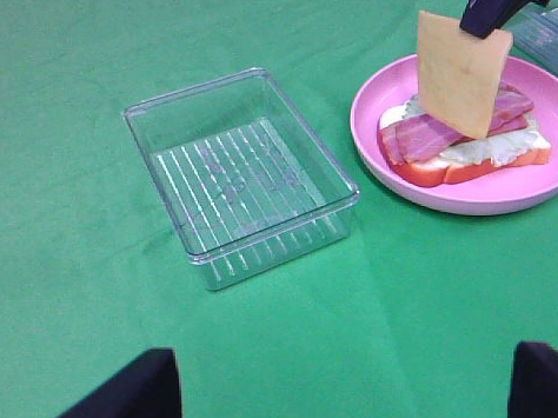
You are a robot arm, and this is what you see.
| lateral correction for the plate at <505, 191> | Right. |
| sensor-to-cheese at <460, 65> distance | 0.440 m. |
| offset from gripper axis to the cheese at <460, 65> | 0.094 m to the right and 0.035 m up. |
